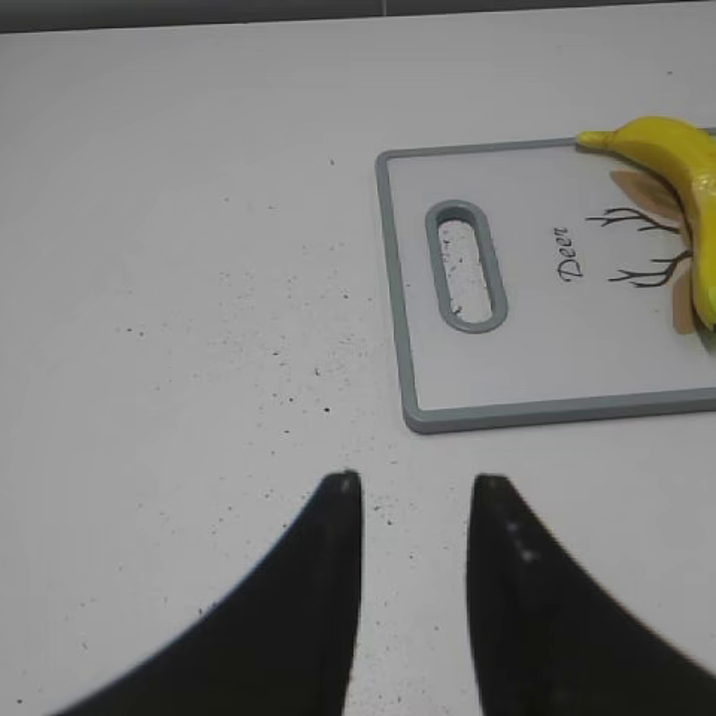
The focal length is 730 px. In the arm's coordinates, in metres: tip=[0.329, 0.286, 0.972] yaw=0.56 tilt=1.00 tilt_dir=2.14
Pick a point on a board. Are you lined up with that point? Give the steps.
Board: pixel (413, 269)
Spot straight below the gripper: below the image
Error right in the image: about -0.001 m
Error up in the image: about 0.253 m
Image right, in the arm's axes = (cos(yaw), sin(yaw)) = (cos(0.56), sin(0.56)) = (0.847, 0.531)
Image up, in the arm's axes = (-sin(yaw), cos(yaw)) = (-0.531, 0.847)
Move = error right * image right + error up * image up = -0.001 * (0.847, 0.531) + 0.253 * (-0.531, 0.847) = (-0.135, 0.214) m
Goal = tip + move = (0.329, 0.286) + (-0.135, 0.214) = (0.194, 0.500) m
Length of the move = sqrt((-0.135)^2 + 0.214^2) = 0.253 m
Lined up (within 0.02 m)? 0.253 >= 0.02, so no
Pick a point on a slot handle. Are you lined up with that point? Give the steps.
Slot handle: pixel (466, 266)
Spot straight below the gripper: below the image
Error right in the image: about 0.032 m
Error up in the image: about 0.258 m
Image right, in the arm's axes = (cos(yaw), sin(yaw)) = (cos(0.56), sin(0.56)) = (0.847, 0.531)
Image up, in the arm's axes = (-sin(yaw), cos(yaw)) = (-0.531, 0.847)
Move = error right * image right + error up * image up = 0.032 * (0.847, 0.531) + 0.258 * (-0.531, 0.847) = (-0.110, 0.236) m
Goal = tip + move = (0.329, 0.286) + (-0.110, 0.236) = (0.219, 0.522) m
Length of the move = sqrt((-0.110)^2 + 0.236^2) = 0.260 m
Lined up (within 0.02 m)? 0.260 >= 0.02, so no
